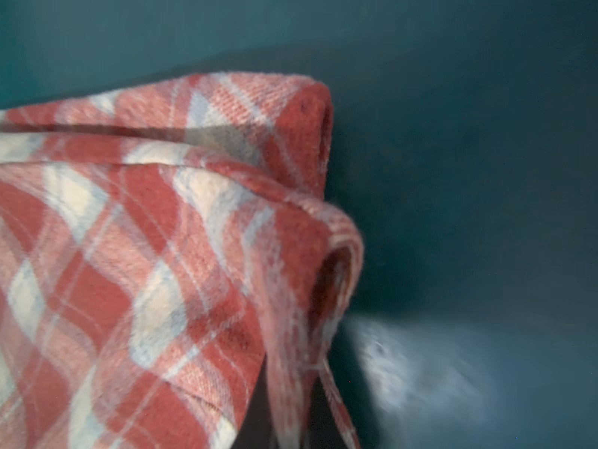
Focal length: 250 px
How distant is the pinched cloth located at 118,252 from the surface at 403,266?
Around 148 mm.
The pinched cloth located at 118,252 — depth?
135 mm or so.
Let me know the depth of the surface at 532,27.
The surface at 532,27 sits about 94 mm away.
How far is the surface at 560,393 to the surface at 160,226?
roughly 182 mm
